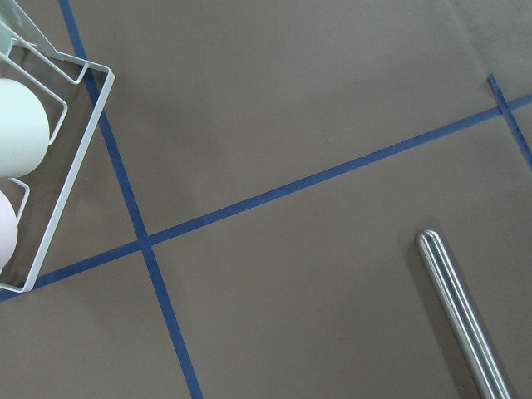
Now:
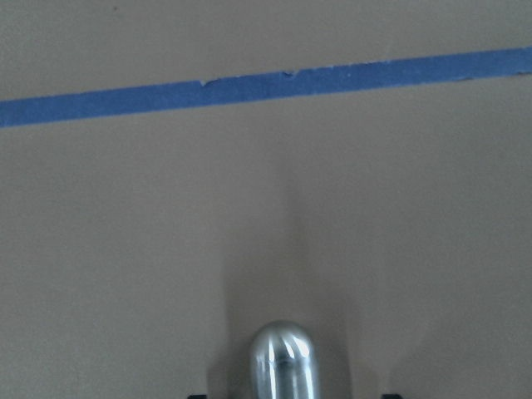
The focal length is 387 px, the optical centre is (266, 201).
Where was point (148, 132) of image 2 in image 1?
[349, 179]
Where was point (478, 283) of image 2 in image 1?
[482, 201]
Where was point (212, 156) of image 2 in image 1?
[374, 181]
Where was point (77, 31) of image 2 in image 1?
[315, 150]
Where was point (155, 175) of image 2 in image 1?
[356, 193]
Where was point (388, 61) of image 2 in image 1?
[423, 134]
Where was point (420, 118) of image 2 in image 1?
[440, 149]
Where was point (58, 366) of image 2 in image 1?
[341, 278]
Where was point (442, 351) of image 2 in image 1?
[480, 230]
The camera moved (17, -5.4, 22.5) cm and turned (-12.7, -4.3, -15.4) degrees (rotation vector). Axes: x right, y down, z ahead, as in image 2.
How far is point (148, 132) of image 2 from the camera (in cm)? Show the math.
Match in image 1: (349, 179)
Lens distortion: small
With the camera's turn undone = (349, 179) rotated by (12.7, 4.3, 15.4) degrees = (398, 119)
Disparity in x = 398 - 148 = 250 px
Pixels from centre = 398 - 266 = 132 px
Depth = (focal length · move right - pixels from centre · move ahead) / disparity = (387 · 17 - 132 · 22.5) / 250 = (6579 - 2970) / 250 = 3609 / 250 = 14.4 cm
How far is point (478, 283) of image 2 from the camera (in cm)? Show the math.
Match in image 1: (482, 201)
Lens distortion: small
With the camera's turn undone = (482, 201) rotated by (12.7, 4.3, 15.4) degrees = (527, 178)
Disparity in y = 178 - 283 = -105 px
Pixels from centre = 178 - 201 = -23 px
Depth = (focal length · move down - pixels from centre · move ahead) / disparity = (387 · (-5.4) - (-23) · 22.5) / (-105) = (-2089.8 - (-517.5)) / (-105) = -1572.3 / (-105) = 15.0 cm
